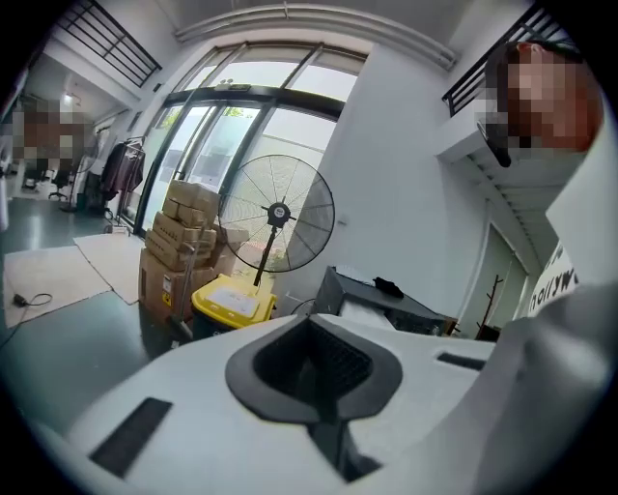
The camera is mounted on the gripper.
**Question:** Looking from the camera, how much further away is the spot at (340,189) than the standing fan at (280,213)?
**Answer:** roughly 35.9 centimeters

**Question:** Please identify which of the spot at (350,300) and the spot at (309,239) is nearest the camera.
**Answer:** the spot at (350,300)

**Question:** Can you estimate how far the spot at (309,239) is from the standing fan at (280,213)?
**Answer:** roughly 27.3 centimeters

